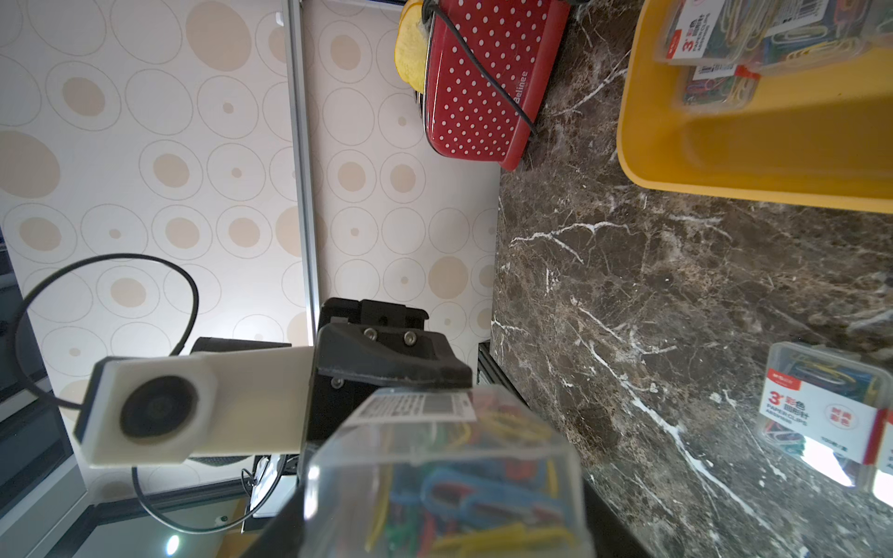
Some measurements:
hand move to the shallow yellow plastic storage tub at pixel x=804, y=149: right by 240 mm / up by 66 mm / forward by 162 mm
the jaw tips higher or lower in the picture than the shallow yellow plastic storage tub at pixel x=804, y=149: lower
